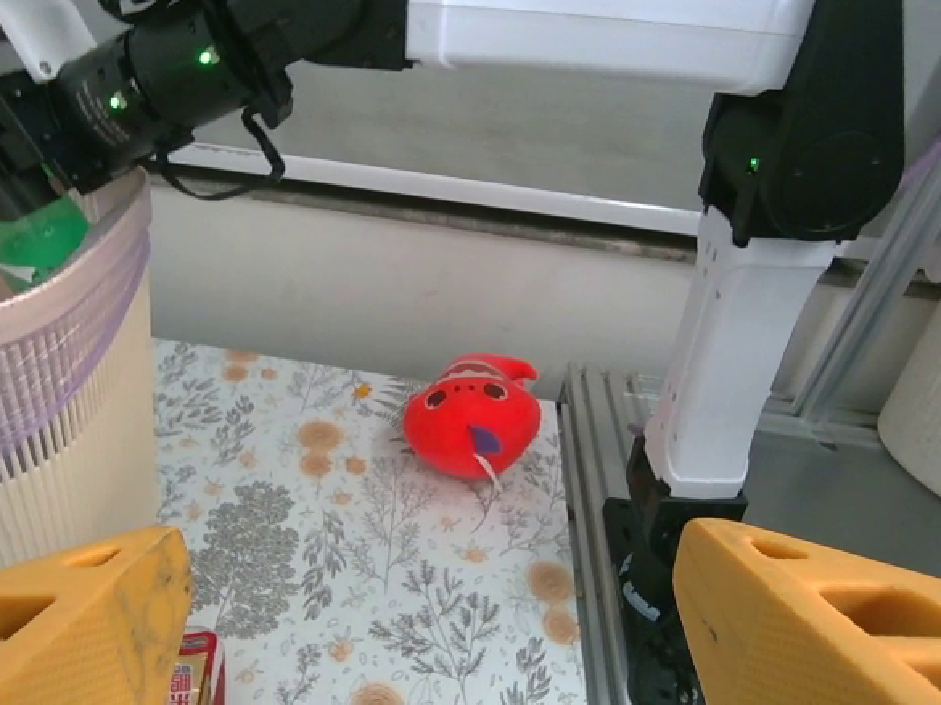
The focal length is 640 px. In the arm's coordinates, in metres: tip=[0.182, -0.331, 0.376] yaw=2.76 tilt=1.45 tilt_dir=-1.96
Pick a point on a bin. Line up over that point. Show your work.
Bin: pixel (7, 401)
Where the gripper would land: below the image
Gap right in the image ≈ -0.186 m
Gap up in the image ≈ 0.166 m
Image right, in the arm's axes = (cos(yaw), sin(yaw)) = (cos(2.76), sin(2.76)) = (-0.928, 0.372)
Image up, in the arm's axes = (-sin(yaw), cos(yaw)) = (-0.372, -0.928)
Move = gap right × image right + gap up × image up = -0.186 × (-0.928, 0.372) + 0.166 × (-0.372, -0.928) = (0.111, -0.223) m
Goal = tip + move = (0.182, -0.331) + (0.111, -0.223) = (0.293, -0.554) m
Length of the move = √(0.111² + (-0.223)²) = 0.249 m
Lined up already (within 0.02 m)? 0.249 ≥ 0.02, so no
